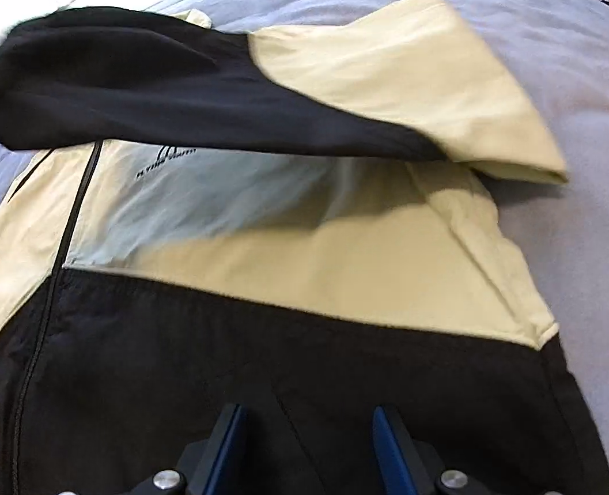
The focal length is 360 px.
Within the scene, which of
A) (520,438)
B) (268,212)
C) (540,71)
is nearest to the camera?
(520,438)

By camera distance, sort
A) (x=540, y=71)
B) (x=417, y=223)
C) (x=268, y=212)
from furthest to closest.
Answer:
1. (x=540, y=71)
2. (x=268, y=212)
3. (x=417, y=223)

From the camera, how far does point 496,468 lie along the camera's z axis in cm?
8.3

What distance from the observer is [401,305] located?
128mm

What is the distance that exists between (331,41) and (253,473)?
307 mm

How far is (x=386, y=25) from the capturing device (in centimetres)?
25.4

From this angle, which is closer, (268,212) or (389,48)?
(268,212)

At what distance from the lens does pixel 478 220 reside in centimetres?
13.9

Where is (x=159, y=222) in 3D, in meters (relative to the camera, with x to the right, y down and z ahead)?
(-0.086, -0.018, 0.199)

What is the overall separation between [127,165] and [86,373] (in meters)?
0.18

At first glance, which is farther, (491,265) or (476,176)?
(476,176)

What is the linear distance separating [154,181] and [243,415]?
0.19 metres

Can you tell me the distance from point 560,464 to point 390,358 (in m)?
0.07

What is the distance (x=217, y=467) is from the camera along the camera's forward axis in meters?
0.07

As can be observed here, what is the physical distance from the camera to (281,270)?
153 millimetres

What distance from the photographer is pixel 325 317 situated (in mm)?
134

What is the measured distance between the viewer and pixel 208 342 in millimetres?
138

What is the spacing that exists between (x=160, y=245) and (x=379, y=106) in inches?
5.52

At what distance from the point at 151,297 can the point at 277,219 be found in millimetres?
74

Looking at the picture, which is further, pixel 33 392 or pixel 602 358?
pixel 33 392

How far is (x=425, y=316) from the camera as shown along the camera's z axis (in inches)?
4.79

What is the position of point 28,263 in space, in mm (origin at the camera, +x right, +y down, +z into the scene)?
(-251, -1, 249)

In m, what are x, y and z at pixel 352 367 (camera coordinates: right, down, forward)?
(0.017, 0.042, 0.118)
